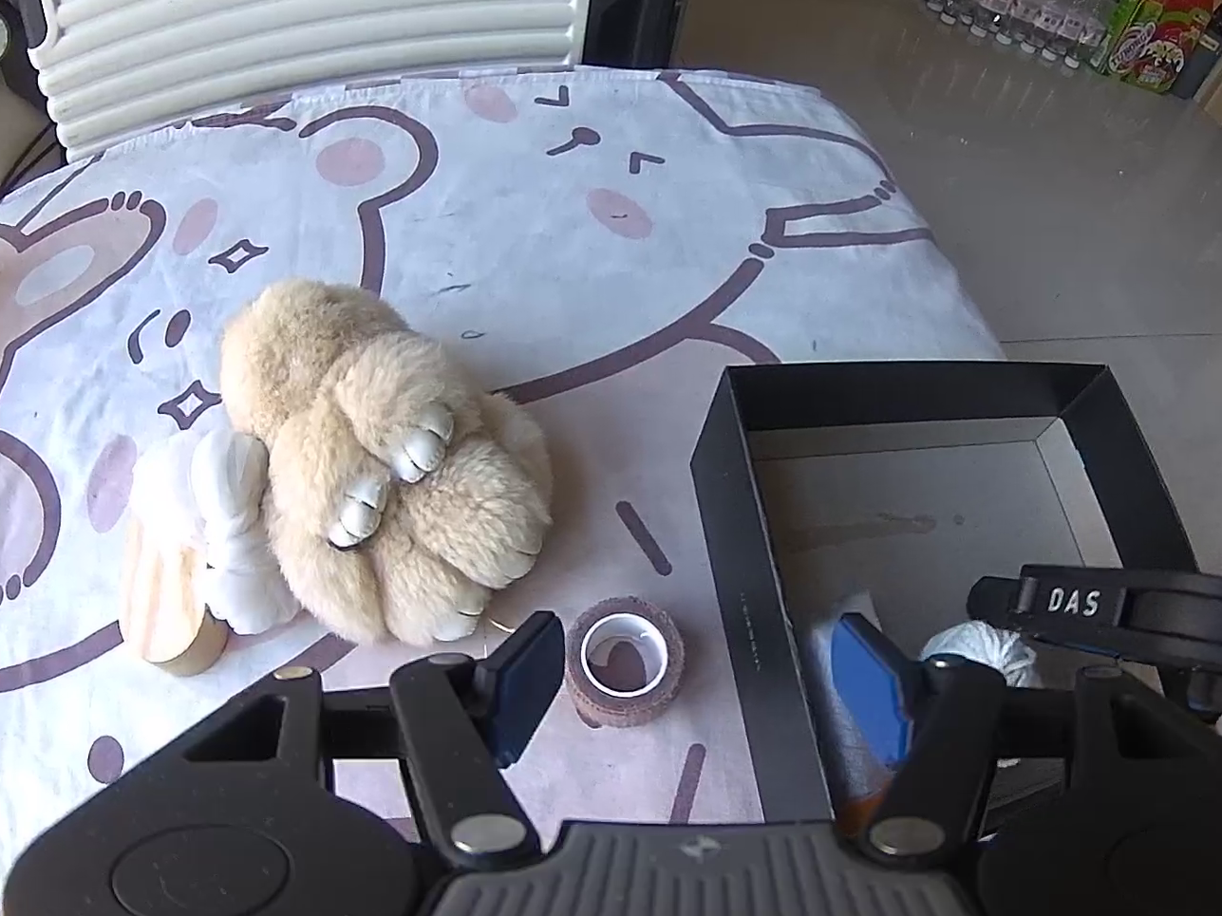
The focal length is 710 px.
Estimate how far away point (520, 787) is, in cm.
23.0
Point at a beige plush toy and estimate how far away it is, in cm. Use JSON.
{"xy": [406, 500], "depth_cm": 22.5}
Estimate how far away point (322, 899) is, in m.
0.047
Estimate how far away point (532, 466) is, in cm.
25.1
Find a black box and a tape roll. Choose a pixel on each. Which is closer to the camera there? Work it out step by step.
Black box: pixel (1044, 471), depth ~ 34.4 cm
Tape roll: pixel (623, 642), depth ~ 26.4 cm
Depths: 26.4 < 34.4
Closer to the camera: tape roll
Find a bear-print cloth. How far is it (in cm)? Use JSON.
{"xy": [607, 239], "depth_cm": 37.0}
